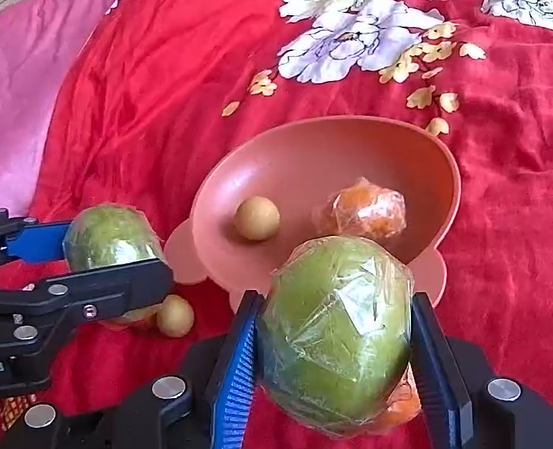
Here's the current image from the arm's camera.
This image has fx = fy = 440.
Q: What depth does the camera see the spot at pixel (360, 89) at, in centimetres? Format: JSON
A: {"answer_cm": 32.1}
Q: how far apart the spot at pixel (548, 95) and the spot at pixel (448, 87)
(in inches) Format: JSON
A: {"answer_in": 2.7}
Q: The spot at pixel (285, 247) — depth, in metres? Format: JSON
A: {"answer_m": 0.253}
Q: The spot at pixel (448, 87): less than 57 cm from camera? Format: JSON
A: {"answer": true}
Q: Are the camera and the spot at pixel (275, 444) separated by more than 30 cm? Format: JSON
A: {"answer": false}
